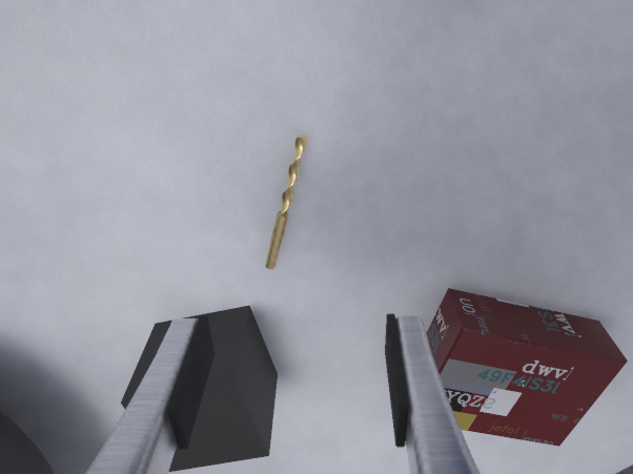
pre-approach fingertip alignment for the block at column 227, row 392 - left 2.7 cm, down 4.9 cm
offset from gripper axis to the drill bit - left 0.8 cm, up 0.1 cm
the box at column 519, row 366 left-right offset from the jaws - right 7.7 cm
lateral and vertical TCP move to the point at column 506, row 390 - right 7.4 cm, down 6.9 cm
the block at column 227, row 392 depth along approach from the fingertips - 2.5 cm
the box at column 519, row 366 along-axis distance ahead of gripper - 4.3 cm
